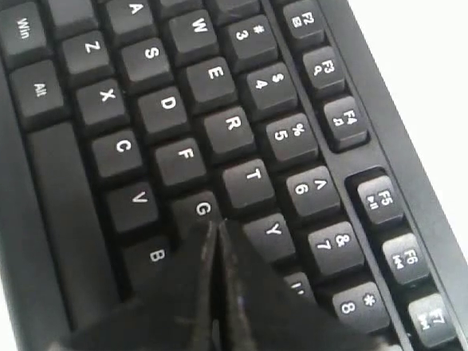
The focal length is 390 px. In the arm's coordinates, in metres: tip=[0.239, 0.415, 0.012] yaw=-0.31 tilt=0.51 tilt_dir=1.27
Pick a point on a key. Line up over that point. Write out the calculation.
Key: pixel (18, 25)
Going straight down, the gripper lands at: (216, 268)
Error right in the image ≈ -0.071 m
Error up in the image ≈ 0.082 m
Image right, in the arm's axes = (cos(yaw), sin(yaw)) = (cos(-0.31), sin(-0.31)) = (0.952, -0.305)
Image up, in the arm's axes = (-sin(yaw), cos(yaw)) = (0.305, 0.952)
Move = error right × image right + error up × image up = -0.071 × (0.952, -0.305) + 0.082 × (0.305, 0.952) = (-0.043, 0.100) m
Target = tip + move = (0.239, 0.415) + (-0.043, 0.100) = (0.196, 0.515) m
Length of the move = √((-0.043)² + 0.100²) = 0.109 m
Lined up to begin with (within 0.02 m)? 0.109 ≥ 0.02, so no
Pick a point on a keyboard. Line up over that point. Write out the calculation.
Keyboard: pixel (139, 112)
Going straight down, the gripper lands at: (216, 268)
Error right in the image ≈ -0.027 m
Error up in the image ≈ 0.051 m
Image right, in the arm's axes = (cos(yaw), sin(yaw)) = (cos(-0.31), sin(-0.31)) = (0.952, -0.305)
Image up, in the arm's axes = (-sin(yaw), cos(yaw)) = (0.305, 0.952)
Move = error right × image right + error up × image up = -0.027 × (0.952, -0.305) + 0.051 × (0.305, 0.952) = (-0.010, 0.057) m
Target = tip + move = (0.239, 0.415) + (-0.010, 0.057) = (0.229, 0.472) m
Length of the move = √((-0.010)² + 0.057²) = 0.058 m
Lined up to begin with (within 0.02 m)? 0.058 ≥ 0.02, so no
